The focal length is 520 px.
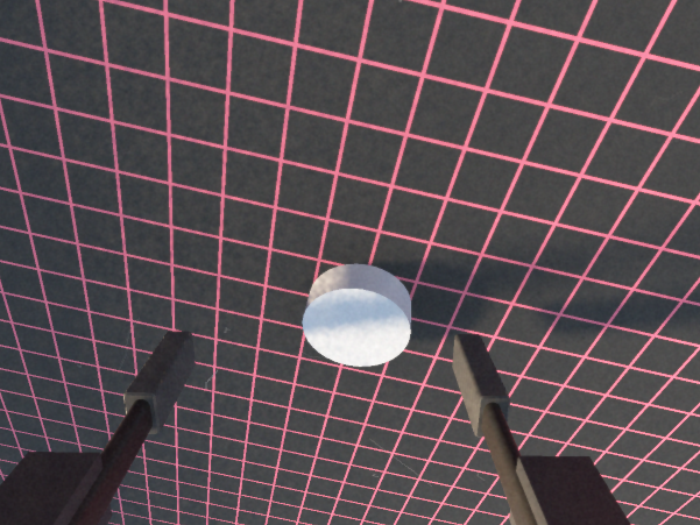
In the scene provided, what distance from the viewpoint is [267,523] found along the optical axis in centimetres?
26.4

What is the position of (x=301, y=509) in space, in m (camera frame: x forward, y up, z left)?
(0.251, -0.118, 0.023)

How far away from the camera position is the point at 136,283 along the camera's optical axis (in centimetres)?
17.2

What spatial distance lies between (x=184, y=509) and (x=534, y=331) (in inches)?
7.96

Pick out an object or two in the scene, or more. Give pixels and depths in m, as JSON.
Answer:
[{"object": "cap", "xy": [358, 316], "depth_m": 0.153}]

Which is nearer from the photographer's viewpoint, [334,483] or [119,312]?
[119,312]

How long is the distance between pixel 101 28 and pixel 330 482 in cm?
19.6

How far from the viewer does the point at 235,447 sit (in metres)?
0.225

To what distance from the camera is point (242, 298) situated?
17.0 centimetres

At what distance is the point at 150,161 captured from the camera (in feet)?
0.468

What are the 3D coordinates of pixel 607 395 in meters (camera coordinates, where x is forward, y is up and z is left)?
(0.178, -0.045, -0.088)

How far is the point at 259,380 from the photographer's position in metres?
0.195

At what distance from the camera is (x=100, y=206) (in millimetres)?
154

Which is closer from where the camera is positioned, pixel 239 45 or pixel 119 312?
pixel 239 45

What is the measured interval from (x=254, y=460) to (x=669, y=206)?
186mm

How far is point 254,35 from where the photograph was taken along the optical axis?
119 mm

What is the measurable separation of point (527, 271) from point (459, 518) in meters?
0.145
